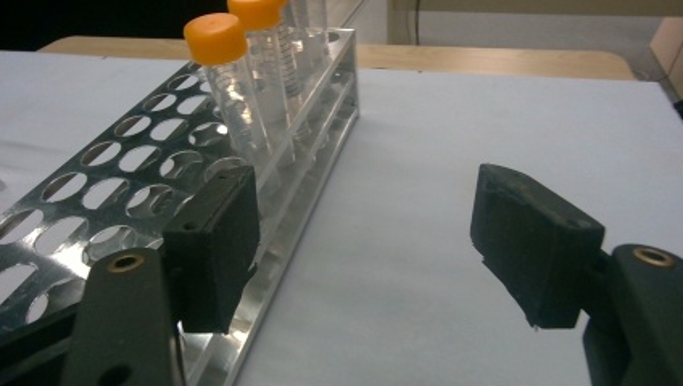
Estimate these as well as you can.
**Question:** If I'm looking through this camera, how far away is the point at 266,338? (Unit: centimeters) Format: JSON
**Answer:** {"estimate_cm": 17.5}

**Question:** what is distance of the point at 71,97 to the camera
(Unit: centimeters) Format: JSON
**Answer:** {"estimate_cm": 37.9}

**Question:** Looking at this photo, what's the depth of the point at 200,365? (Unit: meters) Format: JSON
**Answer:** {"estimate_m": 0.131}

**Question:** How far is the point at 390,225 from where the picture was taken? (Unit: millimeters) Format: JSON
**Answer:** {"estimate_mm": 217}

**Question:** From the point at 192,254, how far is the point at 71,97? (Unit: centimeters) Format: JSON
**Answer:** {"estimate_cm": 42.3}

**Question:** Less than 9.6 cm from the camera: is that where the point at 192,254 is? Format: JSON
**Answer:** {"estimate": true}

